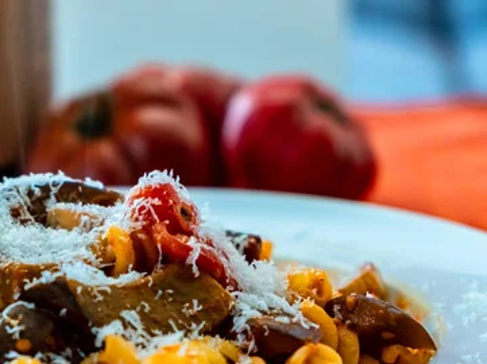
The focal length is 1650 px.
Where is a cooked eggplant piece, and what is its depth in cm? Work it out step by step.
Position in the image: (158, 301)
Edge pixels: (74, 298), (232, 301)
Apparent span = √((232 - 74)² + (301 - 298)²) = 158 px
True span ≈ 4.5 cm
Distance = focal length · true span / apparent span = 1650 · 4.5 / 158 = 47.0 cm
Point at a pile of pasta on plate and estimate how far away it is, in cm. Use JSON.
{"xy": [93, 324], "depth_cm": 45.6}
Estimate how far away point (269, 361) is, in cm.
46.9
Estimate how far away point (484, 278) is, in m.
0.524
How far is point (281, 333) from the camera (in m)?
0.462
